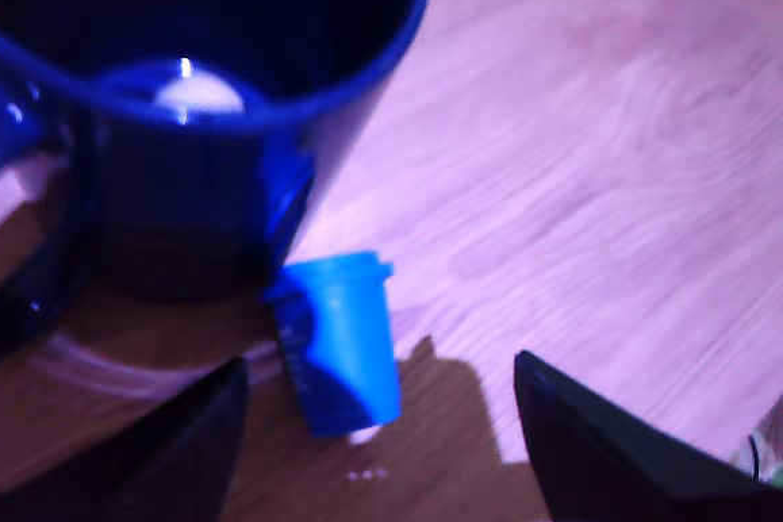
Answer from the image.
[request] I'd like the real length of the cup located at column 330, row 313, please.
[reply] 0.042 metres
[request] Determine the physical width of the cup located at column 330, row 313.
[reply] 0.027 metres
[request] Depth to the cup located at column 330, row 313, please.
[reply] 0.147 metres
